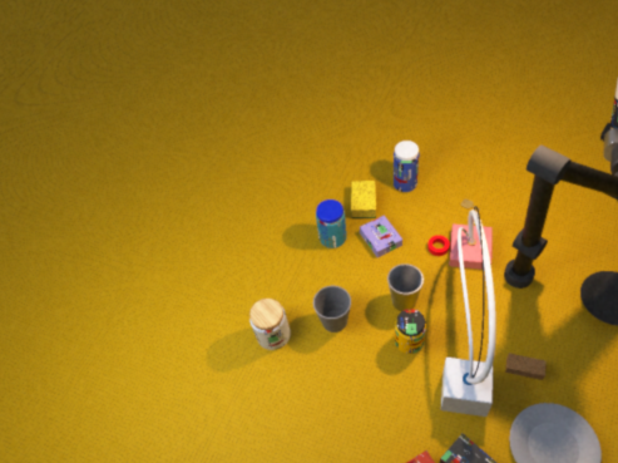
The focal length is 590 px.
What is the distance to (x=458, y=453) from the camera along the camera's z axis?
116.6cm

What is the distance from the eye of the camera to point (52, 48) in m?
2.205

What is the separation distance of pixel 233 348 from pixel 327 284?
0.918 feet

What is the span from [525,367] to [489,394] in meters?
0.140

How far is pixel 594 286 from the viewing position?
137.7 centimetres

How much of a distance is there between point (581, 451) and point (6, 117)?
6.406 feet

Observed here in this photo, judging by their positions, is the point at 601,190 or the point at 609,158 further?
the point at 609,158

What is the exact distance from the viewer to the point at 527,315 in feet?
4.461

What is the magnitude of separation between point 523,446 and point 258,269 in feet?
2.428

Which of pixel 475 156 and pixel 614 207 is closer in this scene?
pixel 614 207

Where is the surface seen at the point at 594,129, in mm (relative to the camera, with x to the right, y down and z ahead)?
(817, -289, 1680)

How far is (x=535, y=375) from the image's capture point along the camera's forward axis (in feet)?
4.122

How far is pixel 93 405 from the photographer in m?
1.340

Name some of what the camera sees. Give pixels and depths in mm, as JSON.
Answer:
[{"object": "jar", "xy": [405, 166], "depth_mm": 1528}, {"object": "plate", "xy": [555, 447], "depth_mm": 1176}]

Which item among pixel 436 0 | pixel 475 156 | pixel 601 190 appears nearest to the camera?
pixel 601 190

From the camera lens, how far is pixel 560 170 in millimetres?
1024

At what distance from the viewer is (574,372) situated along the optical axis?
4.161 feet

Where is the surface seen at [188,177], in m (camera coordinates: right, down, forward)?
(-0.355, -0.158, 1.738)
